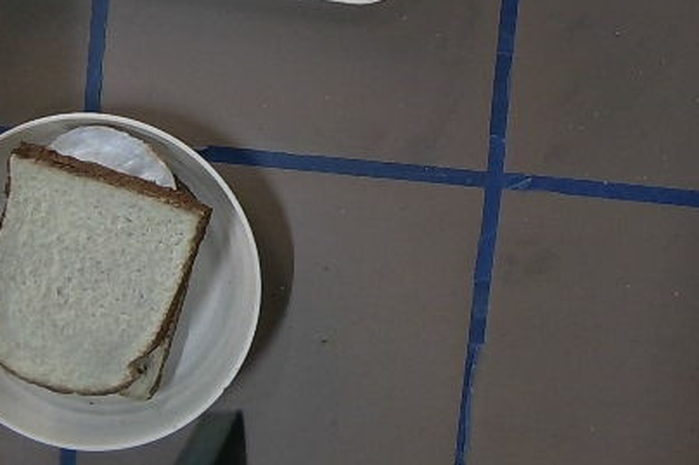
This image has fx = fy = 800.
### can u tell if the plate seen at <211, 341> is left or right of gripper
left

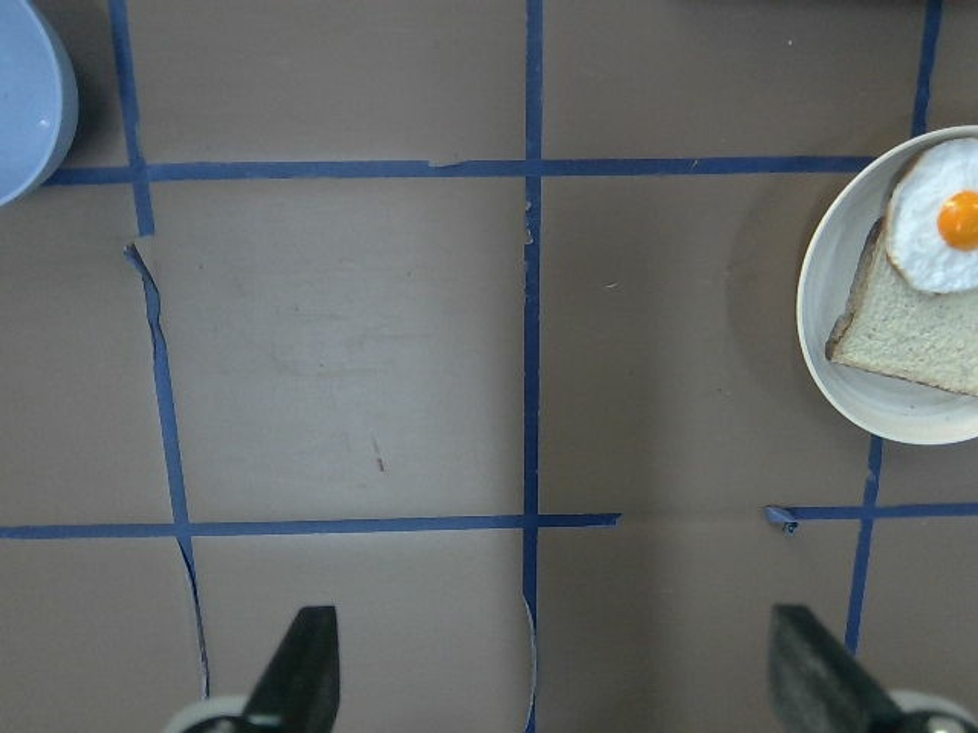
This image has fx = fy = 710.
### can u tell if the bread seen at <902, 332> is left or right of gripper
right

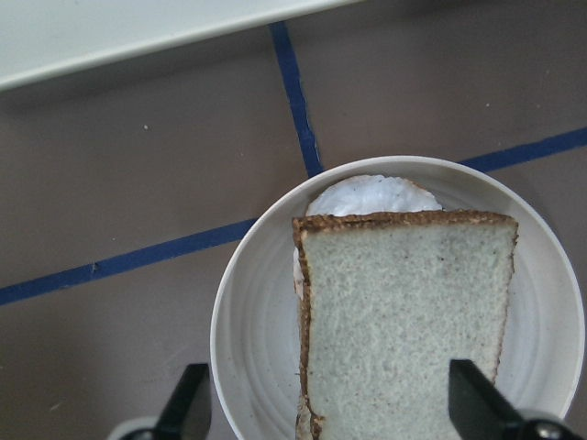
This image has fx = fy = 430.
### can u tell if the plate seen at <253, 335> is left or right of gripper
left

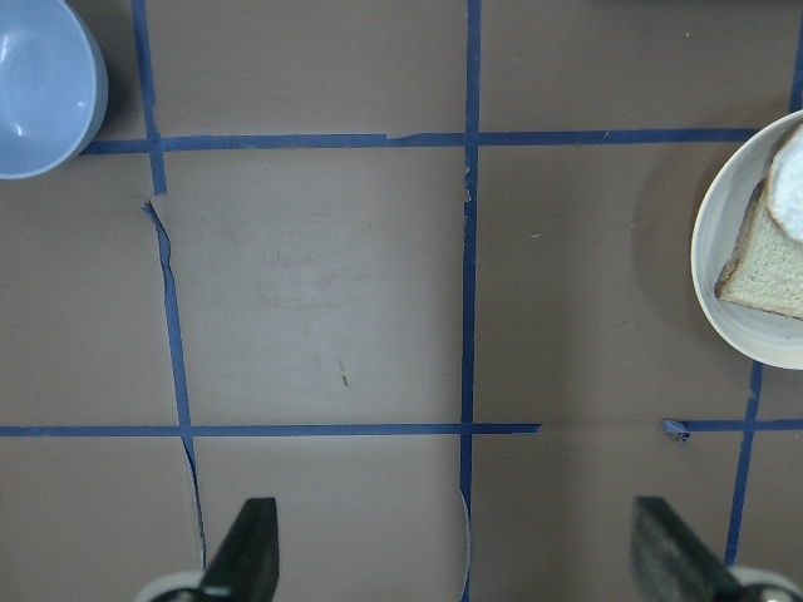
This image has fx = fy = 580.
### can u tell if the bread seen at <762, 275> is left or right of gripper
right

